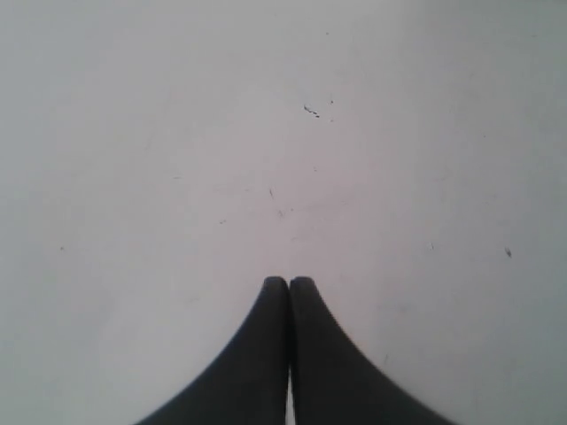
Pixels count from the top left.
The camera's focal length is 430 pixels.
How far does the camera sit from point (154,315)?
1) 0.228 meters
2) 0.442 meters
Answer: 1) 0.228 meters
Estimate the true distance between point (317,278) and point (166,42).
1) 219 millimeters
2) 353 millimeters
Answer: 1) 219 millimeters
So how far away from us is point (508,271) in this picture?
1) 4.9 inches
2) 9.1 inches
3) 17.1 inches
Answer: 2) 9.1 inches
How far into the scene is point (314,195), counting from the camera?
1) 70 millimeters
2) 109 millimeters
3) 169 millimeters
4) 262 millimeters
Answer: 4) 262 millimeters
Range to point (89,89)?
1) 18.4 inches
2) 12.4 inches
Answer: 2) 12.4 inches
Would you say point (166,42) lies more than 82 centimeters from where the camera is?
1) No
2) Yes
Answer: 1) No
